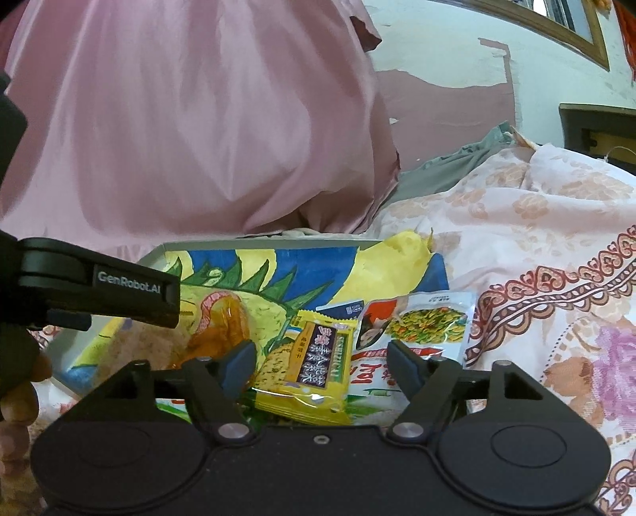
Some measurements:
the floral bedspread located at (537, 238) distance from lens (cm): 24.0
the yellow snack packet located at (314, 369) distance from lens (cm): 16.6
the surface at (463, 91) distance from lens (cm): 52.6
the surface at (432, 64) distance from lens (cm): 49.9
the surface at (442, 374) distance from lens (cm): 8.3
